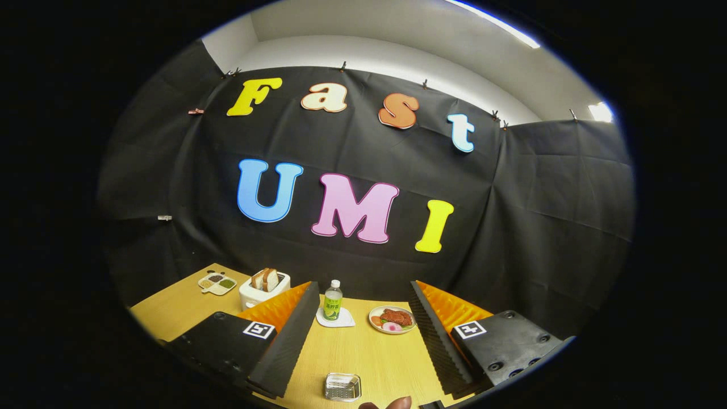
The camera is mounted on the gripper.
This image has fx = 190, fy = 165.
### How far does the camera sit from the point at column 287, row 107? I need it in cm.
72.1 centimetres.

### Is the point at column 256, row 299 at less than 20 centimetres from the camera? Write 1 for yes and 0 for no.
0

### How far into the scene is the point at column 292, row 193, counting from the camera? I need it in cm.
77.0 centimetres.

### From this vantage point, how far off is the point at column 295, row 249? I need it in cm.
79.4 centimetres.

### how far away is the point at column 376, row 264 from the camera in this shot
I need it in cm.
83.7 centimetres.

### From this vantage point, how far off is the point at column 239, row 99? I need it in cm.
68.6 centimetres.

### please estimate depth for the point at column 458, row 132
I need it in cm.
82.0 centimetres.

